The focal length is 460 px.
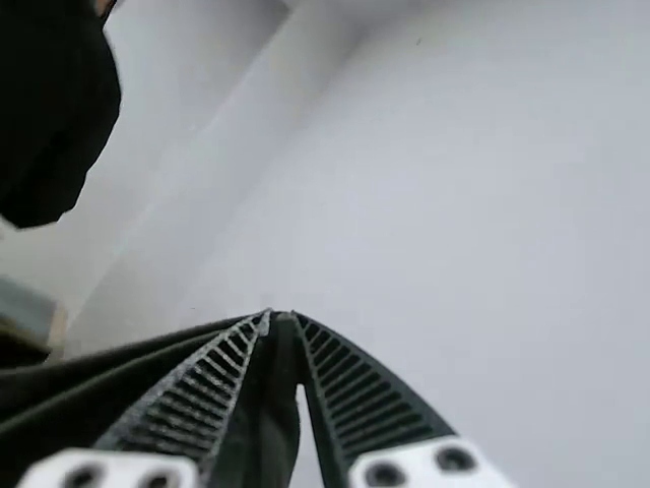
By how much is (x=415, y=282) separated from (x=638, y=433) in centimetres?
35.0

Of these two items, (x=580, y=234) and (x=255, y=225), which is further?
(x=255, y=225)

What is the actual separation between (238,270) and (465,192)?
62.8 cm

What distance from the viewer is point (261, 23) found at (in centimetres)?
150.2

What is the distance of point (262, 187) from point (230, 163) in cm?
13.0

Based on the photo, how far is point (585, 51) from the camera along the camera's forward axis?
0.70 m

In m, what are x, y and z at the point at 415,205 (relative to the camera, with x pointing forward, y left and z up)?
(0.800, -0.168, 0.054)

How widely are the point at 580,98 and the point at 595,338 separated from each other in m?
0.37

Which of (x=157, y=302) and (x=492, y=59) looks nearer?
(x=492, y=59)

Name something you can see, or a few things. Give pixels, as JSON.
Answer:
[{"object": "olive shirt", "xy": [91, 391]}]

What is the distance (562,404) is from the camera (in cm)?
45.4

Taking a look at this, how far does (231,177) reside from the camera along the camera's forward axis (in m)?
1.35

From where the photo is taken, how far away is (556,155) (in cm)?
63.4

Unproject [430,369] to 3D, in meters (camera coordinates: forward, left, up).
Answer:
(0.599, -0.144, -0.171)

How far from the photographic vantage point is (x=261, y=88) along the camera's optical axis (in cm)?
139.4

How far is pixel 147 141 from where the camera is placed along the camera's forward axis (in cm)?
140.4

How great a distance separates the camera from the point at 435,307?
2.131ft

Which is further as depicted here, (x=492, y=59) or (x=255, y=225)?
(x=255, y=225)
